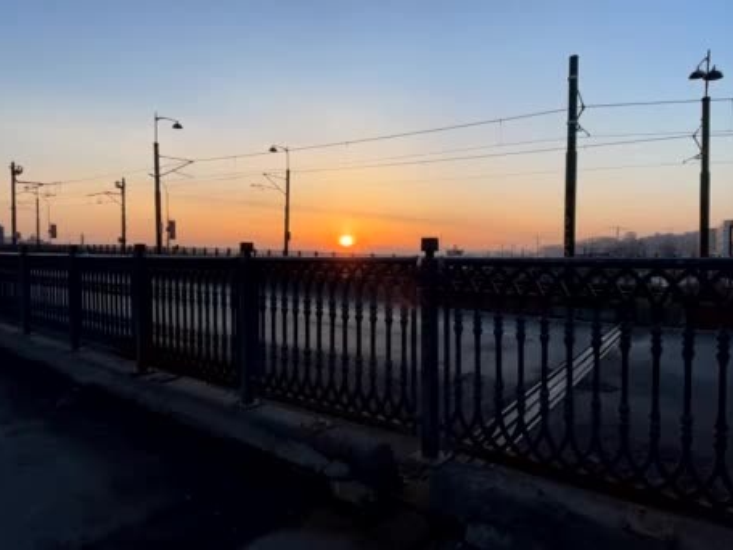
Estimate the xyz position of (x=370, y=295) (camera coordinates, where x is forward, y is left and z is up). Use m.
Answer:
(3.72, -0.03, -0.14)

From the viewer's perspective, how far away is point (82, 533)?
302 centimetres

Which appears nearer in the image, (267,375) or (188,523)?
(188,523)

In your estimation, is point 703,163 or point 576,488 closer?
point 576,488

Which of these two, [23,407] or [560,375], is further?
[560,375]

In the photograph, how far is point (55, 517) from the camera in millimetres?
3185

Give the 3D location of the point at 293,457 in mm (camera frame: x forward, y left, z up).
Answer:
(3863, 516, -1294)

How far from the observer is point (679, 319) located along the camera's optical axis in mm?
11532

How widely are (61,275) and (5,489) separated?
14.2 ft

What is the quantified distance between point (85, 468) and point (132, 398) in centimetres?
146

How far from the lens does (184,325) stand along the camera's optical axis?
17.6 feet

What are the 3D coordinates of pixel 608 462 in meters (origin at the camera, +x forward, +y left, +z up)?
(2.89, -1.30, -1.01)

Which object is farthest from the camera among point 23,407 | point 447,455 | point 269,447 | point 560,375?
point 560,375

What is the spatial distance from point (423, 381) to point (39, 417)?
3753 mm

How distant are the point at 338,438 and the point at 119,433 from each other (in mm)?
2095

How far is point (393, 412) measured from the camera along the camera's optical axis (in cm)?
379

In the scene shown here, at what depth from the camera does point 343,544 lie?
2.97 m

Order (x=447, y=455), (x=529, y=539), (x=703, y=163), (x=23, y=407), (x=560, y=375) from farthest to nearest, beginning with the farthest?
(x=703, y=163)
(x=560, y=375)
(x=23, y=407)
(x=447, y=455)
(x=529, y=539)

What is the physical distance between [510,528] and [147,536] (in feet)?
6.48

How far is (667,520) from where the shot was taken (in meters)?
2.61

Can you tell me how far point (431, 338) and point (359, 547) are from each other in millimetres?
1256

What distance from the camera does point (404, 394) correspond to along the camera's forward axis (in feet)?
12.2

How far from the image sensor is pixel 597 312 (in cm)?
283
